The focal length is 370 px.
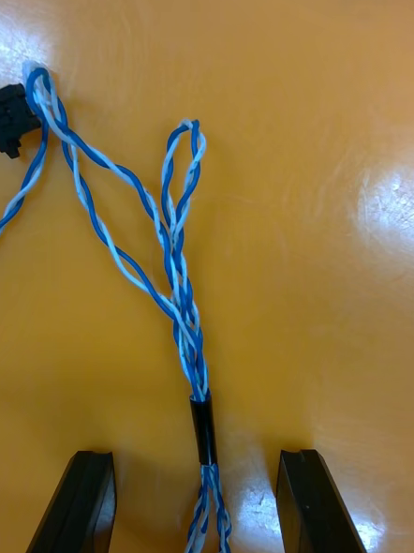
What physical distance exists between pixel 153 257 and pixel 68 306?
24mm

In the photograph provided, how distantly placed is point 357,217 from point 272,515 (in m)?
0.09

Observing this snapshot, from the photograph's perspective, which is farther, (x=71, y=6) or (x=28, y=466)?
(x=28, y=466)

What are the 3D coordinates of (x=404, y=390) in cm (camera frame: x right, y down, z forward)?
(5.2, 3.0, 9.8)

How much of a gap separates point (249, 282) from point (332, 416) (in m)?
0.04

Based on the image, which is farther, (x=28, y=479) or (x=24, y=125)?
(x=28, y=479)

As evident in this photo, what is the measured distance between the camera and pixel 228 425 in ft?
0.32

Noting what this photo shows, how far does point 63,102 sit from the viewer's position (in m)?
0.08

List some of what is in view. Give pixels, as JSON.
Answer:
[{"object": "cable", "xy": [179, 301]}]

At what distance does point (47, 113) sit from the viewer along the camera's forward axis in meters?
0.07

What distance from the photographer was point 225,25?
7.6 centimetres

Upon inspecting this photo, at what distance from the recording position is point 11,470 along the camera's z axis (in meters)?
0.10

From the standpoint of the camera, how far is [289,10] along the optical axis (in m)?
0.08

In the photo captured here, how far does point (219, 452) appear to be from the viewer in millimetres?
100

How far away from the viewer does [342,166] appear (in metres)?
0.08

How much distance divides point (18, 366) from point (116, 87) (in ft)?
0.23

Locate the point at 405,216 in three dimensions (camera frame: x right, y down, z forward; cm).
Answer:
(4.6, -1.4, 8.7)
